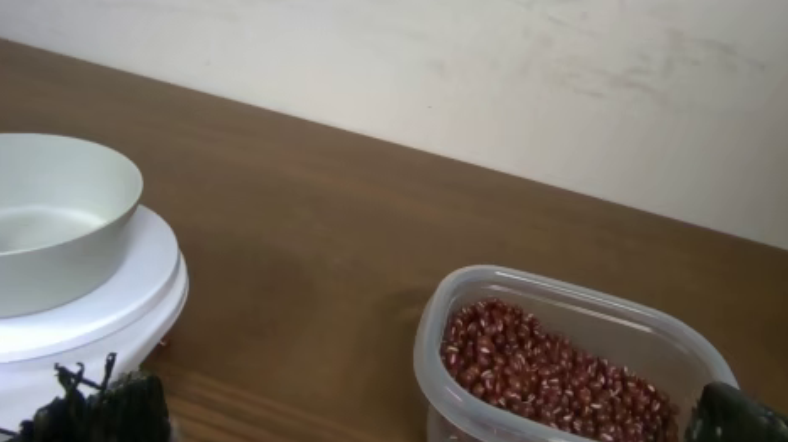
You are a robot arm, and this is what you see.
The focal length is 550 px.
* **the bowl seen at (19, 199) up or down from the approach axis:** Down.
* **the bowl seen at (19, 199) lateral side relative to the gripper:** Left.
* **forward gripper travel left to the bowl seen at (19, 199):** 22 cm.
